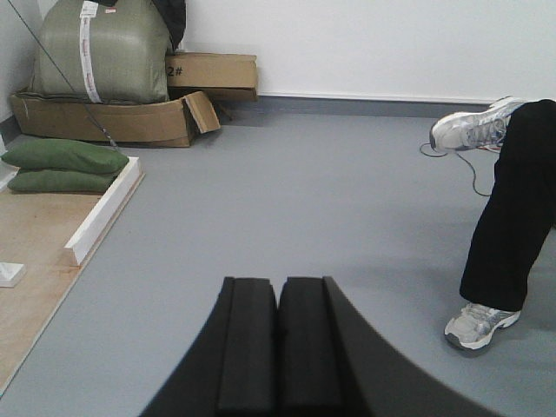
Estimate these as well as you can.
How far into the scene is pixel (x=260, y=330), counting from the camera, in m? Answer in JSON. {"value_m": 0.106}
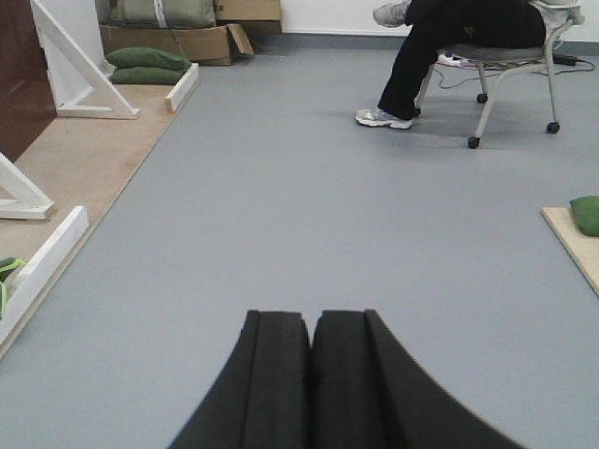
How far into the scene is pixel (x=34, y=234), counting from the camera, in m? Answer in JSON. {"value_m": 1.757}
